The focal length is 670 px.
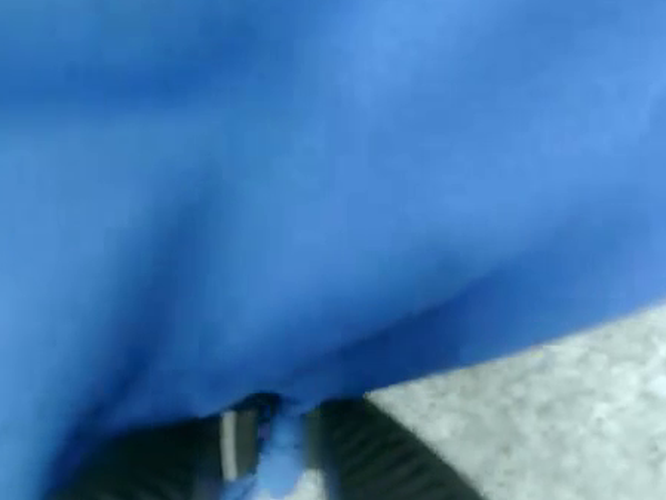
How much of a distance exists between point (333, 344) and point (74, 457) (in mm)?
49

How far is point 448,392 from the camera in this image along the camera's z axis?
0.416 feet

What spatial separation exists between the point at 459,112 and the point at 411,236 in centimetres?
2.0

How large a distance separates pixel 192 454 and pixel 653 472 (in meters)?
0.102

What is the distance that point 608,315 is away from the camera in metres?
0.119

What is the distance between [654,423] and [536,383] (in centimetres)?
3.0

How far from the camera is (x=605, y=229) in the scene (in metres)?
0.113

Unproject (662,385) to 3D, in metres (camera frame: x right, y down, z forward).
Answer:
(0.065, 0.027, 0.136)

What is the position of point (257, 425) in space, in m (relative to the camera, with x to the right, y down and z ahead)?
(-0.014, 0.032, 0.119)

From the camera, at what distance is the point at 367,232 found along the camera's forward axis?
4.24 inches

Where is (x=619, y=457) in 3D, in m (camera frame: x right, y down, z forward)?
(0.060, 0.044, 0.144)

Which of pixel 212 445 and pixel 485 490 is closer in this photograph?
pixel 212 445

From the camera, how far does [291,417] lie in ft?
0.395

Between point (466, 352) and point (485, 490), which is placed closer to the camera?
point (466, 352)

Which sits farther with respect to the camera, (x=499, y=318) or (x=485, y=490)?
(x=485, y=490)

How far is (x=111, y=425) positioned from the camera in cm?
11.3

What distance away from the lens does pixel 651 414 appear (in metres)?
0.139

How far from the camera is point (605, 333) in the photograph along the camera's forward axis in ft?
0.408

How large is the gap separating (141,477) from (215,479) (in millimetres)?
18

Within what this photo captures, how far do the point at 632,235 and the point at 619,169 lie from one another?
0.47 inches

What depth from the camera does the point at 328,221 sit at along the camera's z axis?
106 millimetres
